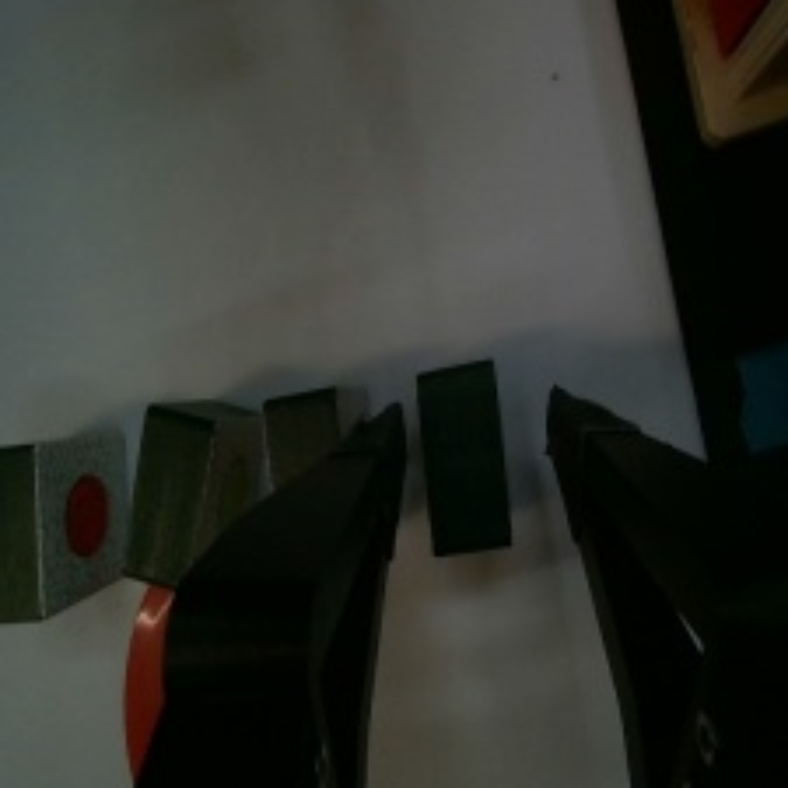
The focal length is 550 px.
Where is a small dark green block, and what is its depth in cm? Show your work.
Location: (460, 408)
Edges: (423, 462), (504, 454)
Span in pixels = √((504 - 423)² + (462 - 454)²) = 81 px
True span ≈ 2.2 cm
Depth = focal length · true span / span in pixels = 550 · 2.2 / 81 = 14.9 cm
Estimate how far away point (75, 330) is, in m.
0.190
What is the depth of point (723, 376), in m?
0.171
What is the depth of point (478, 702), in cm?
17.6
